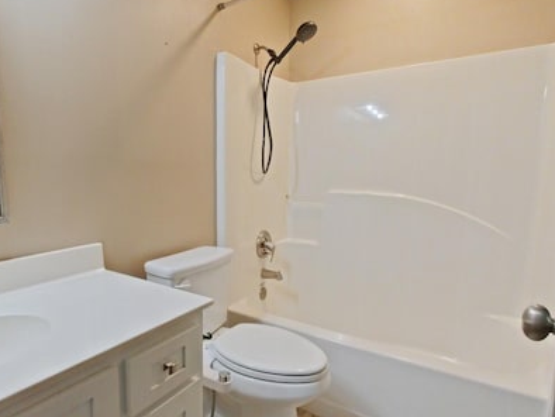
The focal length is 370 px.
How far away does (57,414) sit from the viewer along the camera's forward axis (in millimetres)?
635

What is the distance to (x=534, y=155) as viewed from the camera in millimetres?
1974

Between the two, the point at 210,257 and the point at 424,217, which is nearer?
the point at 210,257

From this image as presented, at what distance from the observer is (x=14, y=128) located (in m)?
1.01

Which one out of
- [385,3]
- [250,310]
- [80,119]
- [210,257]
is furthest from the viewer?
[385,3]

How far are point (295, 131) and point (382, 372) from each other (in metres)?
1.52

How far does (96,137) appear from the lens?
4.09ft

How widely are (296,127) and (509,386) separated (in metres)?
1.72

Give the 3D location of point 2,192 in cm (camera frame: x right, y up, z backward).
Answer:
(-81, 5, -98)

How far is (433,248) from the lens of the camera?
7.22ft

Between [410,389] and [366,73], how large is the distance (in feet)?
5.50

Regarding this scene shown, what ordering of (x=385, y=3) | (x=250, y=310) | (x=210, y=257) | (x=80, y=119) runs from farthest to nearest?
1. (x=385, y=3)
2. (x=250, y=310)
3. (x=210, y=257)
4. (x=80, y=119)

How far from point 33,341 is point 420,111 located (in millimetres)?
2108

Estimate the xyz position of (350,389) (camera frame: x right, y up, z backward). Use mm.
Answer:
(308, -819, -1745)

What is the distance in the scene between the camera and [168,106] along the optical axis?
5.11 feet

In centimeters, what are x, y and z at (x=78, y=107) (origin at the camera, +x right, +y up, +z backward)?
(-68, 34, -118)

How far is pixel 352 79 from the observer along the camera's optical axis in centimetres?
235

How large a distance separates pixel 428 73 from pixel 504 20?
40 centimetres

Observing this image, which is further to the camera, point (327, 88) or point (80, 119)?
point (327, 88)

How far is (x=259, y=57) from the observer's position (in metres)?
2.22

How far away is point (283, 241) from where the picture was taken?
2509 millimetres

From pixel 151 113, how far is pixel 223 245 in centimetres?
77
